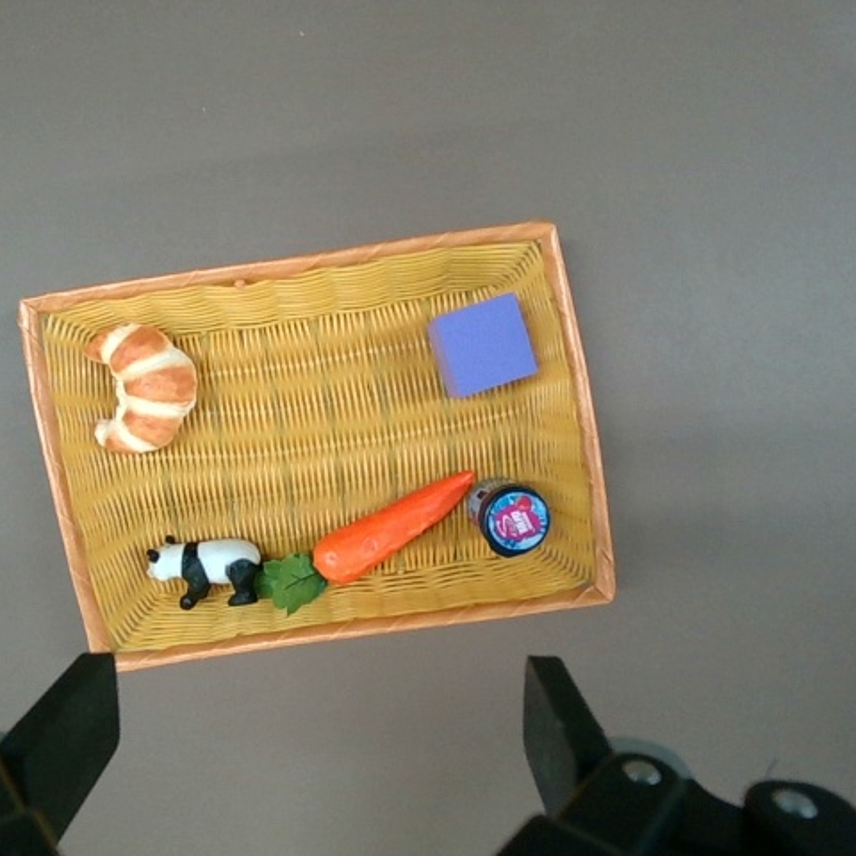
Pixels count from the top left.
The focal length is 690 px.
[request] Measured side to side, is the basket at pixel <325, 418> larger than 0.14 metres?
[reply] yes
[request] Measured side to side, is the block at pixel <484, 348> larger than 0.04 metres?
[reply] yes
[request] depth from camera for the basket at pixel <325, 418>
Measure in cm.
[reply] Its depth is about 56.0 centimetres.
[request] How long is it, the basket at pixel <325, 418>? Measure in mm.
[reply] Somewhere around 397 millimetres.
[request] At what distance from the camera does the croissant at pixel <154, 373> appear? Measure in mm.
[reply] That's 511 millimetres.
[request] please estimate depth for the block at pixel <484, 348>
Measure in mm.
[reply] Around 495 millimetres.
